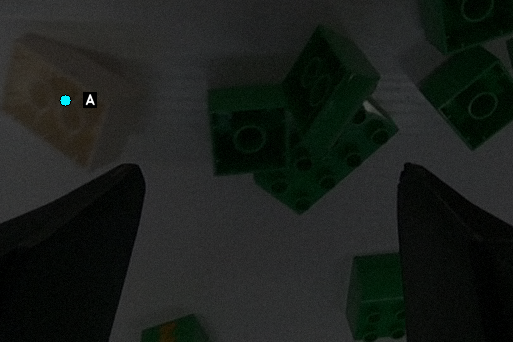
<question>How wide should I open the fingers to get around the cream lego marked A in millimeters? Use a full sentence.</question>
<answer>The width of the cream lego marked A is 36 millimetres.</answer>
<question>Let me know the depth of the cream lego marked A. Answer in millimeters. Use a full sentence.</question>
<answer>The camera sees the cream lego marked A at a depth of 182 millimetres.</answer>
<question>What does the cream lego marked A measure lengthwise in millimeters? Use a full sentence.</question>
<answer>The actual length of the cream lego marked A is close to 51 millimetres.</answer>
